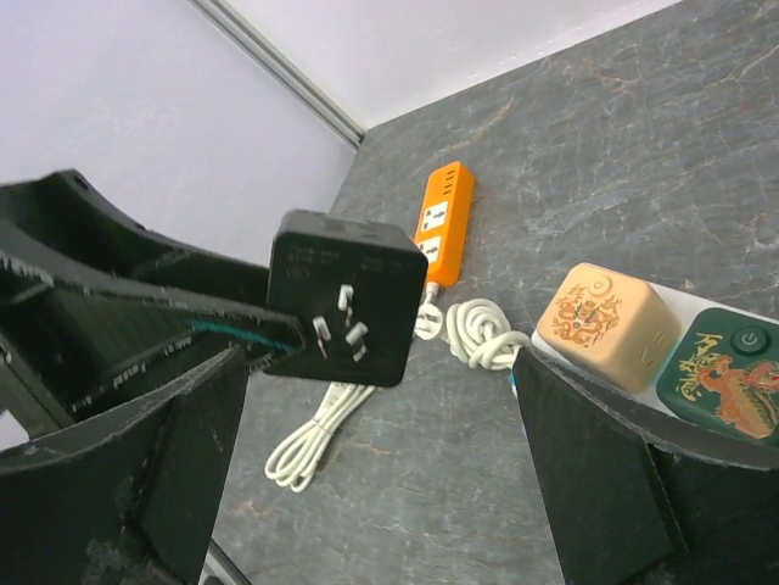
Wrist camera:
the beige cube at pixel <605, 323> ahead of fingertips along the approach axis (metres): 0.083
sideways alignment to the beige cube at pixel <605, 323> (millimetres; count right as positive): +129
